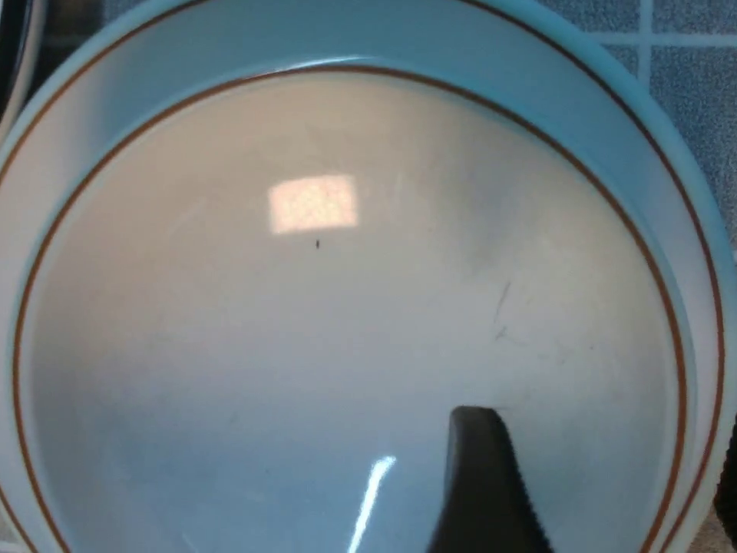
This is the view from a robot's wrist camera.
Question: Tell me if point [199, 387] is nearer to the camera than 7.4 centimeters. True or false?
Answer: False.

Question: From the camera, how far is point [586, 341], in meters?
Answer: It's 0.15 meters away.

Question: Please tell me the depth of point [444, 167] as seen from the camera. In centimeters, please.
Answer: It's about 15 centimeters away.

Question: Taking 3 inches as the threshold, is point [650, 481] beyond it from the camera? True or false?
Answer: True.

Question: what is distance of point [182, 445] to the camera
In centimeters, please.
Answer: That's 16 centimeters.

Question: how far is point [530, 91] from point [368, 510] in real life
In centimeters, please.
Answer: Somewhere around 10 centimeters.

